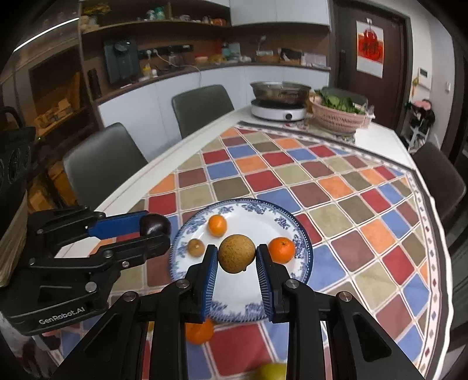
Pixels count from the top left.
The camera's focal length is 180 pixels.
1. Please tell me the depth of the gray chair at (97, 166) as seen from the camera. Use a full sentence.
The camera sees the gray chair at (97, 166) at a depth of 24.4 in.
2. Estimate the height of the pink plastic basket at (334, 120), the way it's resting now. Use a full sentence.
As it sits, the pink plastic basket at (334, 120) is 3.8 in tall.
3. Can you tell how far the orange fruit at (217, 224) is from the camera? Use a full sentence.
The distance from the camera to the orange fruit at (217, 224) is 11.2 in.
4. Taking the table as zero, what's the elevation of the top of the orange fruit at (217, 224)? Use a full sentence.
Measured up from the table, the highest point of the orange fruit at (217, 224) is at 1.2 in.
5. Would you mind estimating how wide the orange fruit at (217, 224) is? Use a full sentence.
The physical width of the orange fruit at (217, 224) comes out to 1.2 in.
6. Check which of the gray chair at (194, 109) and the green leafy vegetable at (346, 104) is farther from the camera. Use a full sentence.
Of the gray chair at (194, 109) and the green leafy vegetable at (346, 104), the more remote from the camera is the gray chair.
